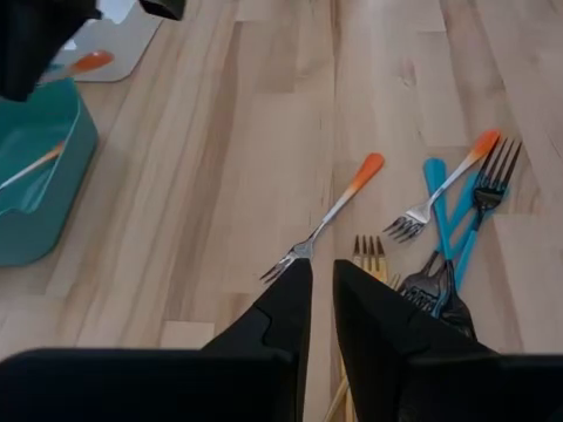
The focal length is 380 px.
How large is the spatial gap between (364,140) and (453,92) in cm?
12.0

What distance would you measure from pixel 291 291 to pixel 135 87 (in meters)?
0.47

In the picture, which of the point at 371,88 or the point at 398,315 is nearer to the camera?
the point at 398,315

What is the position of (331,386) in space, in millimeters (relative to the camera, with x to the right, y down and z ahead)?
(36, 125, 269)

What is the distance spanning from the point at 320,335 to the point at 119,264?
0.19m

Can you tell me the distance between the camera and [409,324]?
6.6 centimetres

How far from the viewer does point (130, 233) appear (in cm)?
36.1

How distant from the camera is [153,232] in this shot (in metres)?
0.36

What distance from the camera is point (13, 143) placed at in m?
0.44

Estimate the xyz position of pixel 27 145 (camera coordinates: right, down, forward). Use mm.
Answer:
(-290, -74, 439)

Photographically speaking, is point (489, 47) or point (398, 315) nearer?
point (398, 315)

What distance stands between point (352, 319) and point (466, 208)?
288 mm

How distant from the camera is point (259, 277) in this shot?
1.054 feet

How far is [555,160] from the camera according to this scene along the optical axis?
1.138 feet

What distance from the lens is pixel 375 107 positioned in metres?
0.41

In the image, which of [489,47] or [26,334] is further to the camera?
[489,47]

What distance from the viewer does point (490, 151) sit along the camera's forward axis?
0.36 m

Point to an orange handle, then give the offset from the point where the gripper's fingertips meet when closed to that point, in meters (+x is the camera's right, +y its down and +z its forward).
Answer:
(43, 160), offset (-0.269, -0.075, 0.304)
